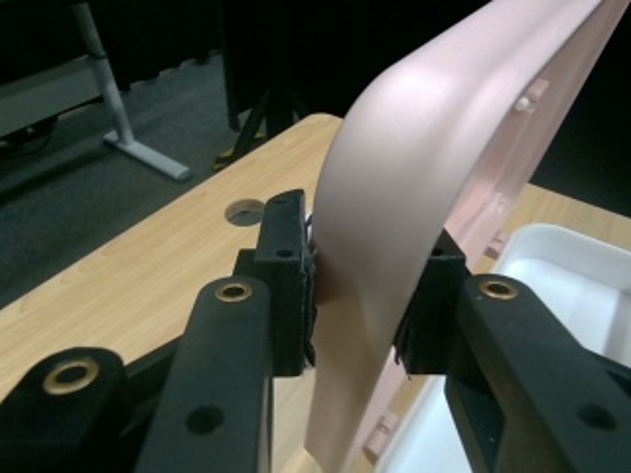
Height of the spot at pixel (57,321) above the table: 0 cm
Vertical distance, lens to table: 31 cm
